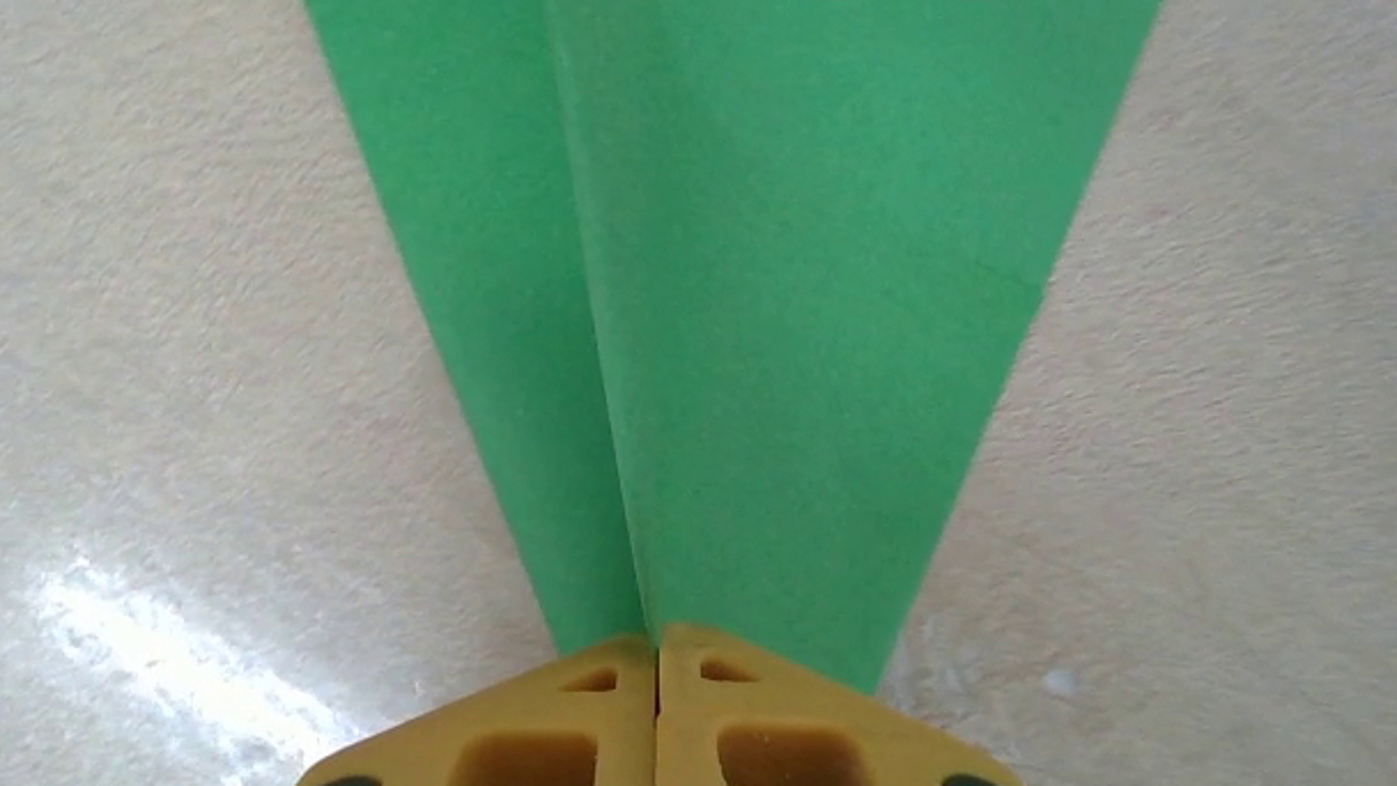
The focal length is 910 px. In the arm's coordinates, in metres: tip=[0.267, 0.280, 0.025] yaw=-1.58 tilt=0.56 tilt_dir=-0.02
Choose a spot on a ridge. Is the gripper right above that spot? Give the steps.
Ridge: at (616, 375)
Spot straight below the gripper: (662, 645)
Error right in the image ≈ -0.005 m
Error up in the image ≈ 0.032 m
Image right, in the arm's axes = (cos(yaw), sin(yaw)) = (cos(-1.58), sin(-1.58)) = (-0.009, -1.000)
Image up, in the arm's axes = (-sin(yaw), cos(yaw)) = (1.000, -0.009)
Move = error right × image right + error up × image up = -0.005 × (-0.009, -1.000) + 0.032 × (1.000, -0.009) = (0.032, 0.005) m
Target = tip + move = (0.267, 0.280) + (0.032, 0.005) = (0.299, 0.285) m
Distance to move = √(0.032² + 0.005²) = 0.032 m
Lined up (within 0.02 m)? 0.032 ≥ 0.02, so no
